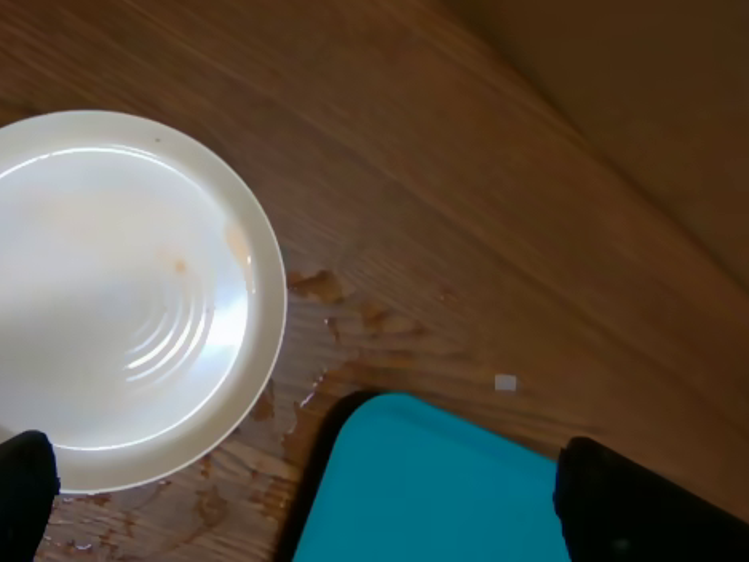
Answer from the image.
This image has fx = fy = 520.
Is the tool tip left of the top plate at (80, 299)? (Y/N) N
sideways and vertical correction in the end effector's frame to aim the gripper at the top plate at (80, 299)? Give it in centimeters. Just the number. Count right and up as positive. (-12, -6)
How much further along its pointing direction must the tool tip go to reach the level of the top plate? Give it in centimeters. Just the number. 16
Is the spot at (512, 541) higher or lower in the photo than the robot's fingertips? lower
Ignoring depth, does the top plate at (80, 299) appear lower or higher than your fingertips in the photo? higher
